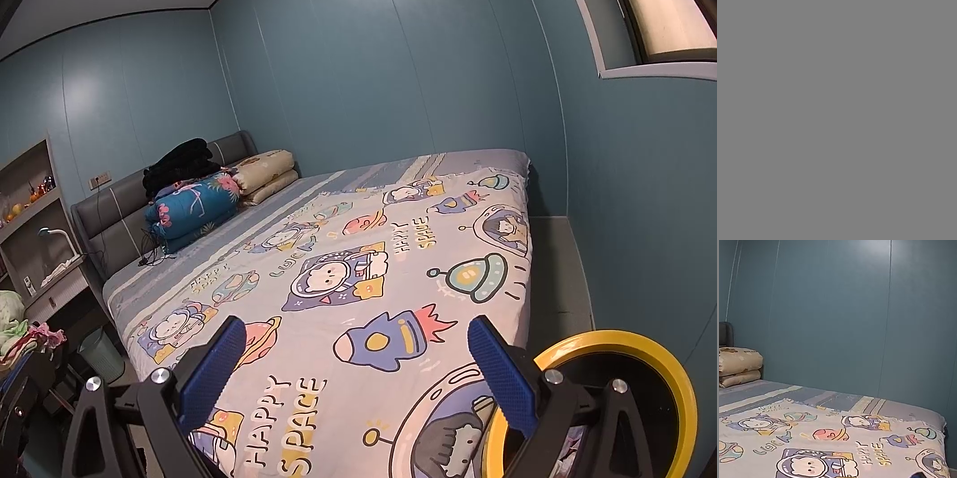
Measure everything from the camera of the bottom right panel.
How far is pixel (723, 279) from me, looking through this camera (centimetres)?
I'd say 247.6 cm.
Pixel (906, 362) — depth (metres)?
Looks like 1.857 m.
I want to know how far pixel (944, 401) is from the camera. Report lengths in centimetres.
173.5 cm, roughly.
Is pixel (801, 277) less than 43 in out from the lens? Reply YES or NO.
NO
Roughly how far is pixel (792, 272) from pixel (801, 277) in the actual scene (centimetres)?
approx 13.3 cm
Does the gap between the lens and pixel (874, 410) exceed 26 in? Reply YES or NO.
YES
